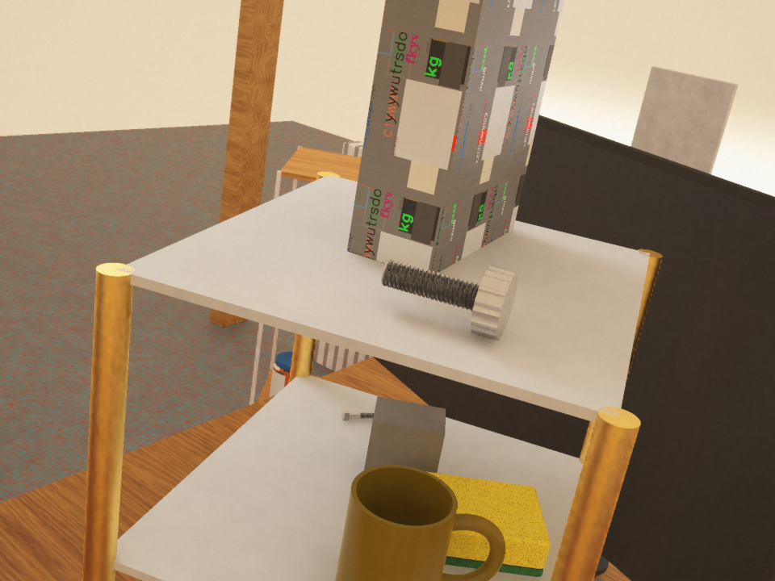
Range to pixel column 175, row 138? (Unit: cm) Roughly is fine. Just the number.
567
Guess how far the mug at column 404, row 545 is from the lens. (Unit: cm) Roughly is fine. Just the number.
50
Checking: how far is pixel column 237, row 53 from my camera right now? (Unit: cm) Roughly is fine. Just the number.
278
Depth reading at the block at column 406, row 435? (Unit: cm) Roughly is fine. Just the number.
65
closer one? pixel column 182, row 522 / the bolt at column 355, row 415
pixel column 182, row 522
What is the distance between the camera and pixel column 544, row 452? (Unit: cm) Roughly is fine. Just the number.
76
Depth of pixel column 325, row 347 from the viewer? (Unit: cm) Roughly is fine. Just the number.
290
